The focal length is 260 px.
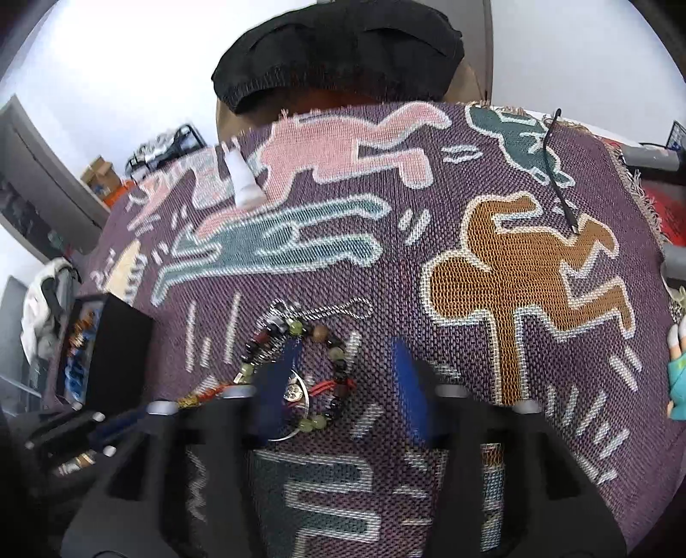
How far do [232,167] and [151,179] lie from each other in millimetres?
193

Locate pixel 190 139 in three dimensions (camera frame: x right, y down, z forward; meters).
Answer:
(-1.029, -0.909, 1.385)

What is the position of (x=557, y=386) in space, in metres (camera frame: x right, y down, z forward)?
(0.126, 0.066, 0.106)

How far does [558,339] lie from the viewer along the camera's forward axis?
0.393 ft

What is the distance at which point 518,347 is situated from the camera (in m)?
0.127

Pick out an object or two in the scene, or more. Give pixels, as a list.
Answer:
- metal ring [300, 412]

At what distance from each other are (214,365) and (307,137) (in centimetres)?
24.3

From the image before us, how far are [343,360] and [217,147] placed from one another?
12.49 inches

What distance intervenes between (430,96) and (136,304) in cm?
50.4

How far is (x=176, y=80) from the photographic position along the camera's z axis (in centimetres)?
104.8

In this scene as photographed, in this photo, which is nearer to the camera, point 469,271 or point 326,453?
point 326,453

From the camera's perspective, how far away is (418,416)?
0.247 feet

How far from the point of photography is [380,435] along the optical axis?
12.3 cm

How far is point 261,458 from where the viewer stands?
0.418 ft

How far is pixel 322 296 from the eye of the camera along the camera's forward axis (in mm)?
174

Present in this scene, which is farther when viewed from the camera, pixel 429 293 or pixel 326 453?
pixel 429 293

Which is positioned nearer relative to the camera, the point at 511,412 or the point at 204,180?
the point at 511,412

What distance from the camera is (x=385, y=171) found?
22.2 cm
